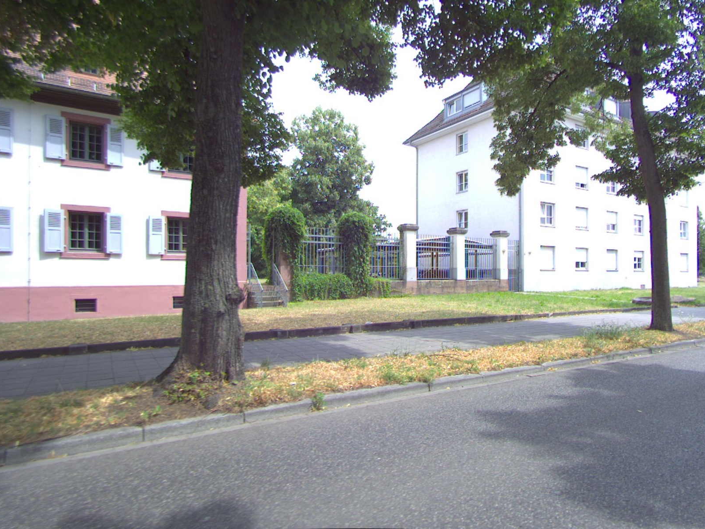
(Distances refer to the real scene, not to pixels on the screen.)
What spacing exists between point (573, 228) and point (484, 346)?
83.5 ft

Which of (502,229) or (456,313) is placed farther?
(502,229)

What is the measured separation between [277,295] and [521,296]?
1089 cm

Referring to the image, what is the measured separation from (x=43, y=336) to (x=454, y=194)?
2752 centimetres

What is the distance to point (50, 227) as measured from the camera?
571 inches

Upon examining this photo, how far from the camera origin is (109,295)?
15.4m

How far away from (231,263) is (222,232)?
368mm

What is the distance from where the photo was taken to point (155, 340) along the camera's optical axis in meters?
7.91

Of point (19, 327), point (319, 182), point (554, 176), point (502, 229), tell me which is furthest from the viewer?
point (319, 182)

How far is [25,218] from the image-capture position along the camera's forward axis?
14259 mm

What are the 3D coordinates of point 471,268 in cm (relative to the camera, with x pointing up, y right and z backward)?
(-21, 716, -2580)

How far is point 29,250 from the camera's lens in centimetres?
1429

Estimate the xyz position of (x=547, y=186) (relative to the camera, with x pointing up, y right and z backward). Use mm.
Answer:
(4848, 12687, -27968)

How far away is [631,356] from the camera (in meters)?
7.48

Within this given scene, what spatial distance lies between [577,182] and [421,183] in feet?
37.0

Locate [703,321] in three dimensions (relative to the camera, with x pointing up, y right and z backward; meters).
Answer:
(-1.50, 9.61, -11.68)

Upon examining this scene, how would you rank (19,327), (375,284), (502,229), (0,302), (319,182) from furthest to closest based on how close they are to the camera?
(319,182), (502,229), (375,284), (0,302), (19,327)

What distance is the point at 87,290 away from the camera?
15056 millimetres

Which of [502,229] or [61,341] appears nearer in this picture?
[61,341]

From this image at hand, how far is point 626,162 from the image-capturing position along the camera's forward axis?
37.0 feet

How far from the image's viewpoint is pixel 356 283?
20.4m

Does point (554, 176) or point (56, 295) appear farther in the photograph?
point (554, 176)

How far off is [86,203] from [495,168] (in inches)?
531
